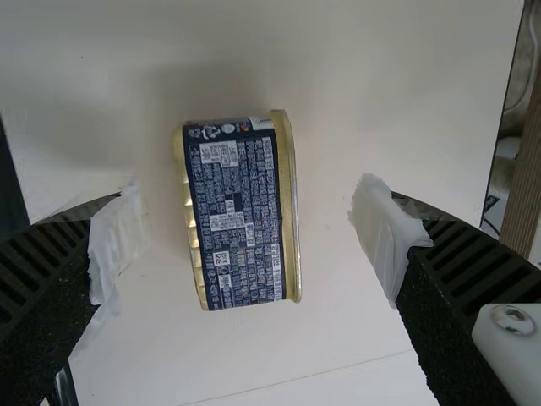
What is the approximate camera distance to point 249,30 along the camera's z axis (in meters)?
0.164

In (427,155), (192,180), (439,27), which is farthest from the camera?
(427,155)

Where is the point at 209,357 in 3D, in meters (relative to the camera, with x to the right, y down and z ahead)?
(-0.043, 0.106, 0.227)

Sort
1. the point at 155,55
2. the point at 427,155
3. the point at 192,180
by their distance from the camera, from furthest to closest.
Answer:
the point at 427,155
the point at 155,55
the point at 192,180

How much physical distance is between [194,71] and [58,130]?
71 mm

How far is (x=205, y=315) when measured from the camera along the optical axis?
215mm

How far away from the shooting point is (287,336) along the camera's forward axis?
240 mm

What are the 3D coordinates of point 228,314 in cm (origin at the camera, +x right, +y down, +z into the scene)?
(-2.8, 7.4, 21.9)

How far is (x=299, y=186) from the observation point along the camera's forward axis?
202 mm

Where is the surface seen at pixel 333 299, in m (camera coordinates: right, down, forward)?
(0.045, 0.070, 0.239)

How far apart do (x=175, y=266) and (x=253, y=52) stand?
0.416 feet

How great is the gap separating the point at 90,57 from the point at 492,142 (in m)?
0.252

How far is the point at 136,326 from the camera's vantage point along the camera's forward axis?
8.03 inches

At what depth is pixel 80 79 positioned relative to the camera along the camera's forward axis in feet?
0.501

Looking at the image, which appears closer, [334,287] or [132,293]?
[132,293]

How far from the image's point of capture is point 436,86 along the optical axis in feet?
0.666

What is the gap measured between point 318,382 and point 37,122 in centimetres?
26.0

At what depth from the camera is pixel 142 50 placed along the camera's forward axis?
0.509ft

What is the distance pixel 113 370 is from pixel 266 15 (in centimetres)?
22.8

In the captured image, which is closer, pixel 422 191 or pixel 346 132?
pixel 346 132

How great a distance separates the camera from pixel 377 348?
27.0 centimetres

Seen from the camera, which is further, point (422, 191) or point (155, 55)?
point (422, 191)

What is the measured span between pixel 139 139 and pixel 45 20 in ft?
0.202
